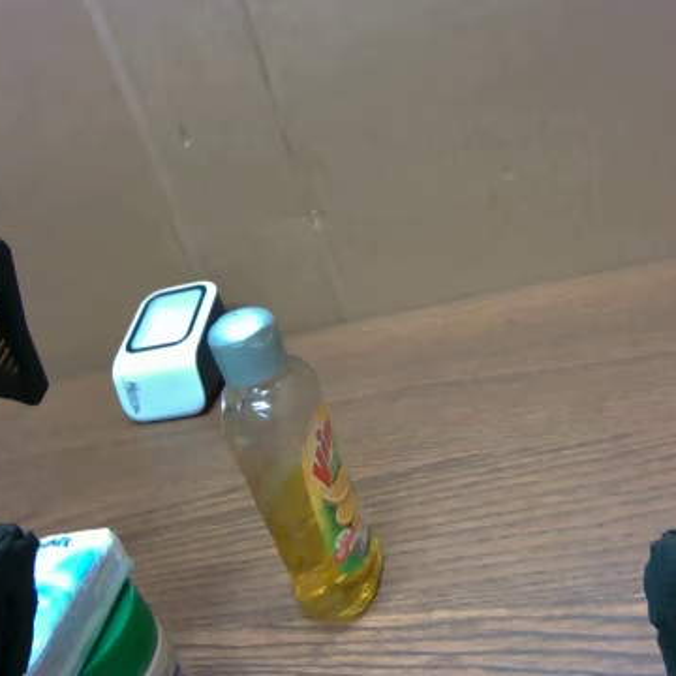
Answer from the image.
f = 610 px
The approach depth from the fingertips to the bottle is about 160 millimeters.
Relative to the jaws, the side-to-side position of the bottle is 37 millimeters to the left.
